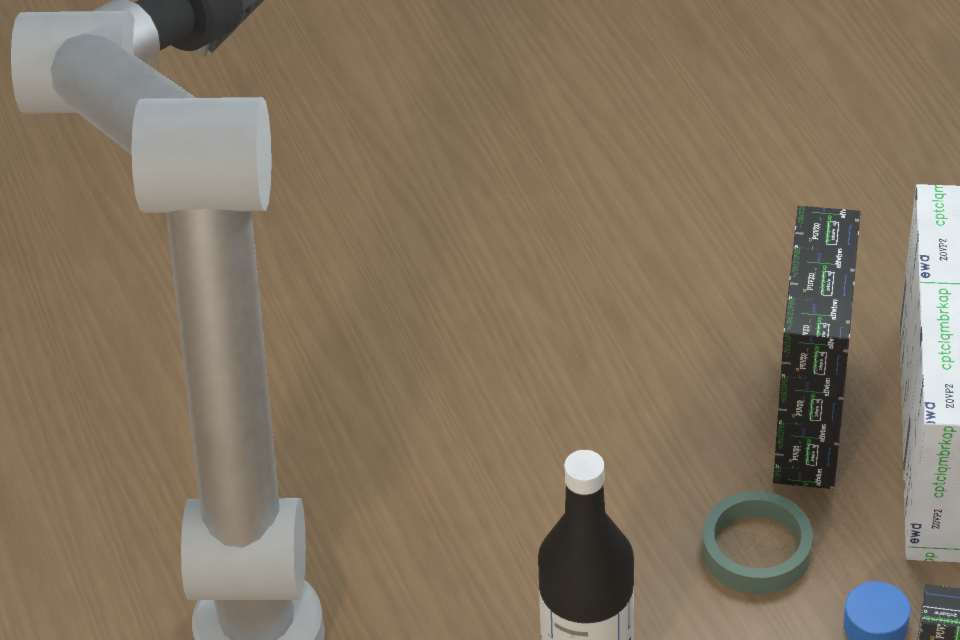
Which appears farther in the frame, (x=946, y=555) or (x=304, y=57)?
(x=304, y=57)

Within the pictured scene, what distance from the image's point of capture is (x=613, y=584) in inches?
78.09

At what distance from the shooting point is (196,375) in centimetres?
197.5

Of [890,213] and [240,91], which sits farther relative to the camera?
[240,91]

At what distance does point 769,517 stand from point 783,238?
351 mm

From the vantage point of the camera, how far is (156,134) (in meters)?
1.859

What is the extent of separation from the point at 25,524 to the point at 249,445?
1.222 ft

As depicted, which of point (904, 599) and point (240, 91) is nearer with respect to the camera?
point (904, 599)

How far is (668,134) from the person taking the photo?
2604 mm

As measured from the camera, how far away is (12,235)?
2.542 meters

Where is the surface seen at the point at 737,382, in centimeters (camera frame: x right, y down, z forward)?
(24.1, 5.8, 237.1)

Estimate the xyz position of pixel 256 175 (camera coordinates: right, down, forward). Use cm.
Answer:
(-16.4, -10.6, 185.7)

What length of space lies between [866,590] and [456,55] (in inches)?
32.22

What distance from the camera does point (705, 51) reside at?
2.688 metres

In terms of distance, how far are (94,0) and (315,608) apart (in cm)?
90.3

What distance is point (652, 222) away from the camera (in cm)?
251.8

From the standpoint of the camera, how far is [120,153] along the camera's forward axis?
2.617 m
